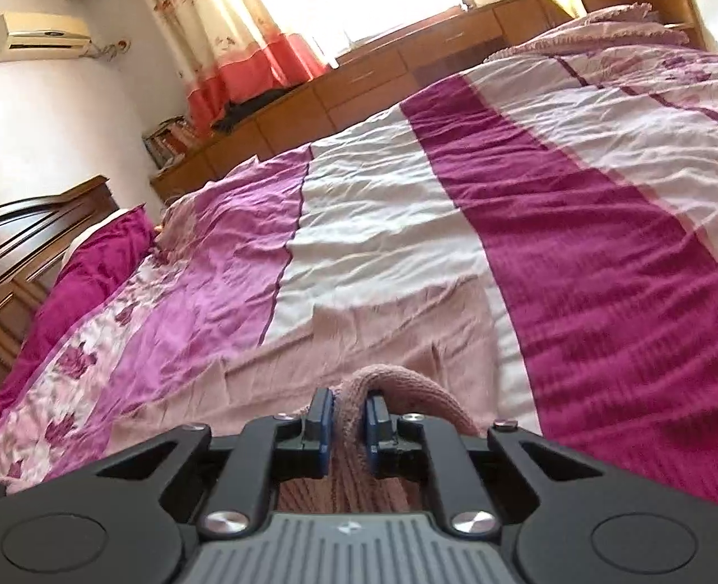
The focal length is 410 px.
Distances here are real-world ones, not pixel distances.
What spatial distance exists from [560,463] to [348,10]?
301.6 cm

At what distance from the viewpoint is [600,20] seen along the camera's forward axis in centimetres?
80.6

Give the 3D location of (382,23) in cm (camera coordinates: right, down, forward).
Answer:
(16.5, -182.3, 241.9)

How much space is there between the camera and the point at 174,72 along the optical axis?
2390mm

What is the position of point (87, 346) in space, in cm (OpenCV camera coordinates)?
(-66.7, 13.2, 86.6)

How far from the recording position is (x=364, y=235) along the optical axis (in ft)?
1.979

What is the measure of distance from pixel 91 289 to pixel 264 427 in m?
1.218

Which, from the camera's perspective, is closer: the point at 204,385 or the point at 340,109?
the point at 204,385

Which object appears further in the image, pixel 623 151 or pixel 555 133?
pixel 555 133

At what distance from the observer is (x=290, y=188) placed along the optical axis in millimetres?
1002

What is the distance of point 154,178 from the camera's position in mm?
2406

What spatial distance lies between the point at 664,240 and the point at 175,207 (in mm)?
1421

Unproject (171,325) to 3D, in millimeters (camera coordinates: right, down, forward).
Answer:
(-347, 62, 718)

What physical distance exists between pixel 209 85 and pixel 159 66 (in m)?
0.509

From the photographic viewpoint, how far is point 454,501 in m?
0.061

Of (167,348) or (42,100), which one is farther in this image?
(42,100)

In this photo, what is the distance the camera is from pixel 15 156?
1.363m

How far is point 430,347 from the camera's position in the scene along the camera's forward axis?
1.012 feet

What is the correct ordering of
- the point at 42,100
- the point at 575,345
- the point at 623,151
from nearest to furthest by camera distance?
the point at 575,345
the point at 623,151
the point at 42,100

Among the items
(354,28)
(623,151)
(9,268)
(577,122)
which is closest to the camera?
(623,151)

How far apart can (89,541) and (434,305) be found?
343mm

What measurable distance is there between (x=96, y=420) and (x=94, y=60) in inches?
109.98

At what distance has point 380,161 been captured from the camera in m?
0.886
